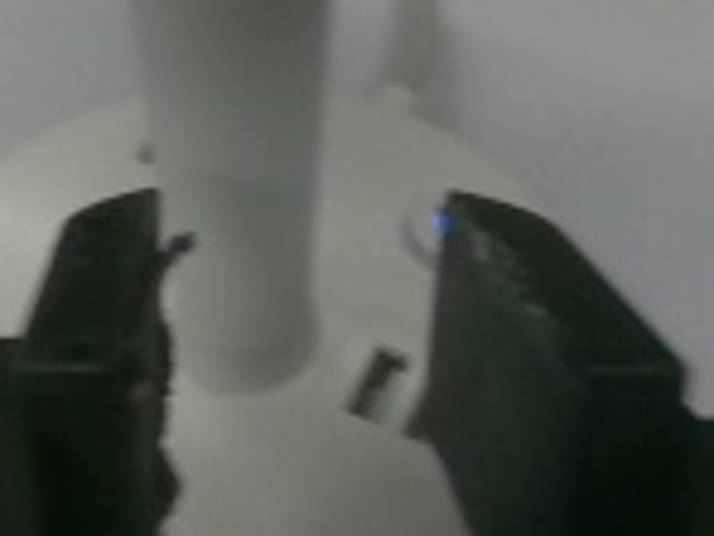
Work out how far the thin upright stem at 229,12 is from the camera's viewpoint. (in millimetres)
106
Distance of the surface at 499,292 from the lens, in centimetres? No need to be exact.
9
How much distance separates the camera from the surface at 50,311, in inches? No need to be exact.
3
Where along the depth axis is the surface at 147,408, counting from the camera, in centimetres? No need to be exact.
8
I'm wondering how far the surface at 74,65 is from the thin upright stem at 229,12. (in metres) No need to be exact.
0.15
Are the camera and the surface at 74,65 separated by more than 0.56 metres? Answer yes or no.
no
